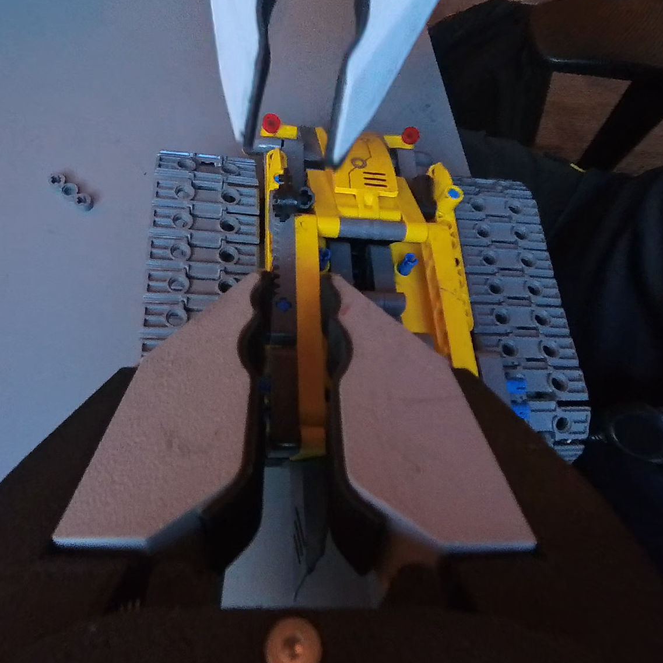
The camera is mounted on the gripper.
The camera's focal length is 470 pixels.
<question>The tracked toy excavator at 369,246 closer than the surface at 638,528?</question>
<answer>Yes</answer>
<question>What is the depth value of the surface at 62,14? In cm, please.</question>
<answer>Maybe 24.4 centimeters.</answer>
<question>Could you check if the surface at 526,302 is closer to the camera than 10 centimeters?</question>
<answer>No</answer>
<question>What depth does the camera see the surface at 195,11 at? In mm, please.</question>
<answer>Somewhere near 267 millimeters.</answer>
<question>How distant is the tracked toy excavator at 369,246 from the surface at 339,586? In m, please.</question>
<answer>Just about 0.124 meters.</answer>
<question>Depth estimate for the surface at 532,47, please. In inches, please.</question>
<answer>Looks like 15.9 inches.</answer>
